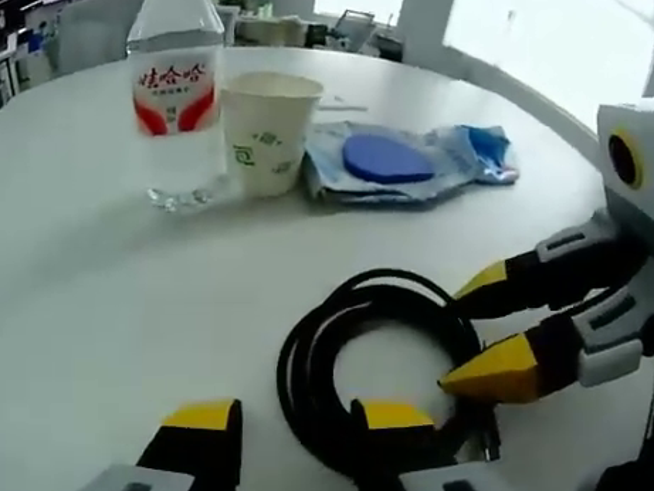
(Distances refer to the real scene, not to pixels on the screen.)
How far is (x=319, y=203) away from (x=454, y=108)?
43.4 centimetres

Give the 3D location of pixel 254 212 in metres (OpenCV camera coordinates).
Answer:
(-0.053, -0.025, 0.216)

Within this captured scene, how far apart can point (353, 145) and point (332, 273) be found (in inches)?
6.11

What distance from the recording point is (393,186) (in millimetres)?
261

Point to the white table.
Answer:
[40, 283]

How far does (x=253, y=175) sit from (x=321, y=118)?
17.6 centimetres

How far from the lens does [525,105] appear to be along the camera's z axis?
1808 mm

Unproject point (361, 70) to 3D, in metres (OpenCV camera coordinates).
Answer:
(0.076, -0.372, 0.559)

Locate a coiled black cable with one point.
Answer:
[300,373]

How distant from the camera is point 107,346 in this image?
12.8 cm

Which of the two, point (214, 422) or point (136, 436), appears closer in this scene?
point (214, 422)

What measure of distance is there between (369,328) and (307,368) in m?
0.04

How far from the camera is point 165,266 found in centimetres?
17.2

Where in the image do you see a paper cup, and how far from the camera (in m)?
(271, 134), 0.187 m

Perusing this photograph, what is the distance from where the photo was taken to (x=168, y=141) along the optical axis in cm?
15.9

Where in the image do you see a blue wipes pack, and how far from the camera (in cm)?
(402, 162), 28.3 cm

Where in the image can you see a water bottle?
(175,98)

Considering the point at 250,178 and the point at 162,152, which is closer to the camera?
the point at 162,152

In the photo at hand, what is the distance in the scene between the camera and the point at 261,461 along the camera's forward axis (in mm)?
108

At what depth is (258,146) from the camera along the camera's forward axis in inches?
7.54

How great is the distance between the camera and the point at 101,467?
84 mm

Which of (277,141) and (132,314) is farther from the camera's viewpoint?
(277,141)
